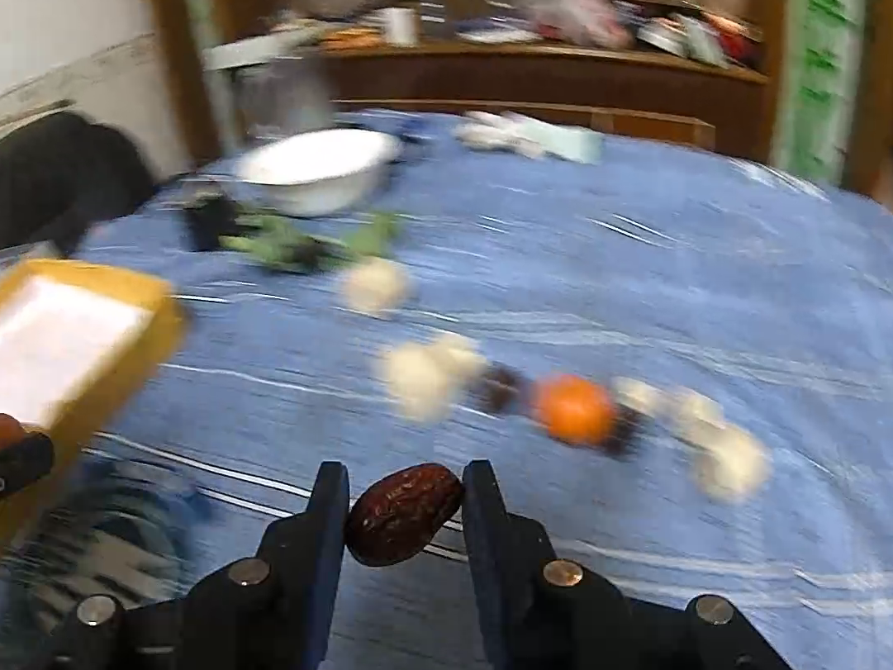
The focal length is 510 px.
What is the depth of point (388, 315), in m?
0.343
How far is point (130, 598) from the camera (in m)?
0.203
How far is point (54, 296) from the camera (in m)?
0.411
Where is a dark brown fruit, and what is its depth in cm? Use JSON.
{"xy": [405, 507], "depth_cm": 11.7}
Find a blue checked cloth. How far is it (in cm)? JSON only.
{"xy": [809, 344], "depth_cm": 27.4}
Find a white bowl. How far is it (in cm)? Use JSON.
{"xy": [290, 183], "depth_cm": 42.5}
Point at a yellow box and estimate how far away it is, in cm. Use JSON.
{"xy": [120, 373], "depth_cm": 29.7}
